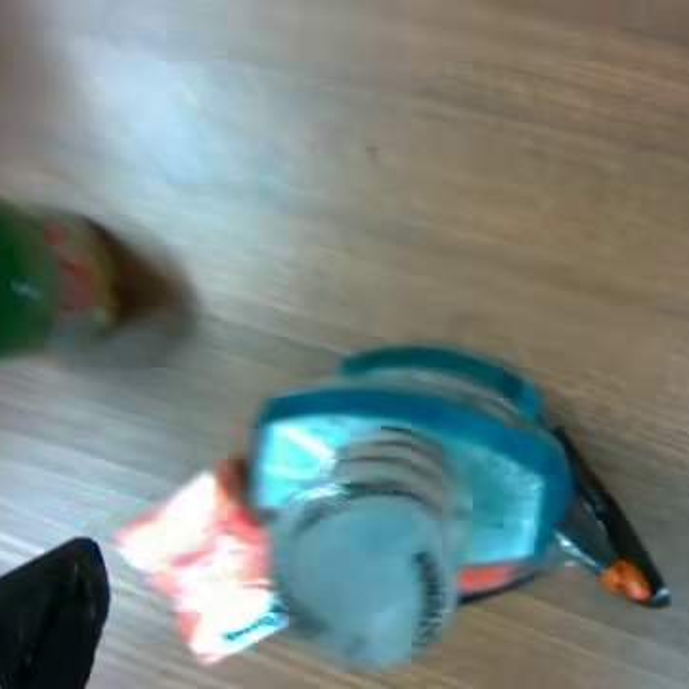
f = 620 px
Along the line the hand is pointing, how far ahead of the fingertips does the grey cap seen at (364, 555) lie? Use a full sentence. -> In the pointing direction, the distance still to close between the jaws and the grey cap seen at (364, 555) is 6mm.
